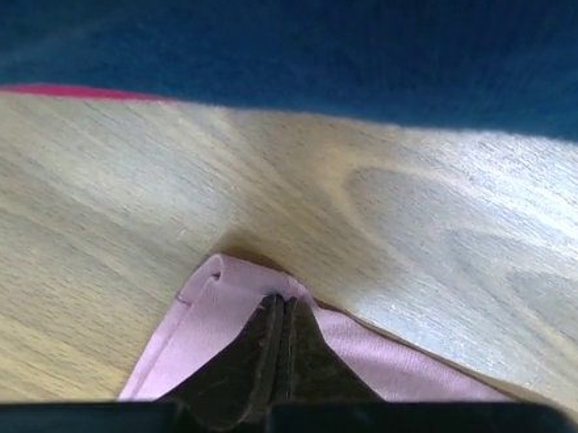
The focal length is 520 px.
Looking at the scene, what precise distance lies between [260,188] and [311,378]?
0.068 metres

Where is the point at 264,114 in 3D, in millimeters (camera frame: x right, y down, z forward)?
(-6, -26, 136)

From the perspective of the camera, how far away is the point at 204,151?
0.140 metres

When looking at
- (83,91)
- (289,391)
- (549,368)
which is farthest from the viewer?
(549,368)

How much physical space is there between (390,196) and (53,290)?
103mm

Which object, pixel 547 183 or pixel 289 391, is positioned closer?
pixel 289 391

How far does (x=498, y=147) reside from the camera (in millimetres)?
137

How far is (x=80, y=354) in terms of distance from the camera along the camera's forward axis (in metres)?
0.160

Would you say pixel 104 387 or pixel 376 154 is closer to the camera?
pixel 376 154

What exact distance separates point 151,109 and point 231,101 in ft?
0.078

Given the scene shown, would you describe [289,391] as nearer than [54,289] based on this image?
Yes

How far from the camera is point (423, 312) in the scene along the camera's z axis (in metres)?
0.152

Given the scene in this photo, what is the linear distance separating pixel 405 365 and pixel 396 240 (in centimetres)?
4.0

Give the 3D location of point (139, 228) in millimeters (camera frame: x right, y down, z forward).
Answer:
(-42, 4, 147)

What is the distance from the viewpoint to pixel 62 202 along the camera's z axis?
145 millimetres

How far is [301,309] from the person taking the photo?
130mm

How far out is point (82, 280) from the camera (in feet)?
0.499

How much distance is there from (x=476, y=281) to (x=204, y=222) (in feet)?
0.265

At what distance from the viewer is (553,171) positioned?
138 mm

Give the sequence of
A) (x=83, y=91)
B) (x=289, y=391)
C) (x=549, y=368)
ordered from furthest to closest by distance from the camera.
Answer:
(x=549, y=368) > (x=83, y=91) > (x=289, y=391)

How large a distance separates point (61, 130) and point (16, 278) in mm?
48

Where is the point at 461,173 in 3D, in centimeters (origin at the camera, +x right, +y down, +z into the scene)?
(4.7, -1.1, 13.9)

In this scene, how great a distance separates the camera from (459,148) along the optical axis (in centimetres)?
13.7
